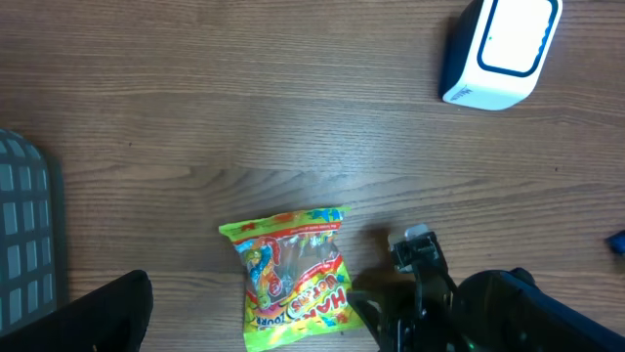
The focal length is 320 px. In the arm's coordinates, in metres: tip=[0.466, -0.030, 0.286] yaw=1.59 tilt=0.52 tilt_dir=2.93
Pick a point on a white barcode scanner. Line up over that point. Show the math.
White barcode scanner: at (500, 40)
Going straight down, the gripper lands at: (283, 219)
Error right in the picture: about 0.231 m
Error up in the picture: about 0.196 m
Picture right, in the arm's axes = (cos(yaw), sin(yaw)) = (cos(1.59), sin(1.59)) = (-0.019, 1.000)
Picture up, in the arm's axes = (-sin(yaw), cos(yaw)) = (-1.000, -0.019)
Move = error right * picture right + error up * picture up = 0.231 * (-0.019, 1.000) + 0.196 * (-1.000, -0.019) = (-0.200, 0.227) m
Goal = tip + move = (0.466, -0.030) + (-0.200, 0.227) = (0.266, 0.197) m
Length of the move = sqrt((-0.200)^2 + 0.227^2) = 0.303 m
Already lined up (within 0.02 m)? 0.303 >= 0.02, so no
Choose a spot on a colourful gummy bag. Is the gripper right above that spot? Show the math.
Colourful gummy bag: at (298, 285)
Going straight down, the gripper lands at: (283, 219)
Error right in the picture: about 0.018 m
Error up in the picture: about -0.071 m
Picture right, in the arm's axes = (cos(yaw), sin(yaw)) = (cos(1.59), sin(1.59)) = (-0.019, 1.000)
Picture up, in the arm's axes = (-sin(yaw), cos(yaw)) = (-1.000, -0.019)
Move = error right * picture right + error up * picture up = 0.018 * (-0.019, 1.000) + (-0.071) * (-1.000, -0.019) = (0.071, 0.019) m
Goal = tip + move = (0.466, -0.030) + (0.071, 0.019) = (0.537, -0.011) m
Length of the move = sqrt(0.071^2 + 0.019^2) = 0.073 m
Lined up (within 0.02 m)? 0.073 >= 0.02, so no
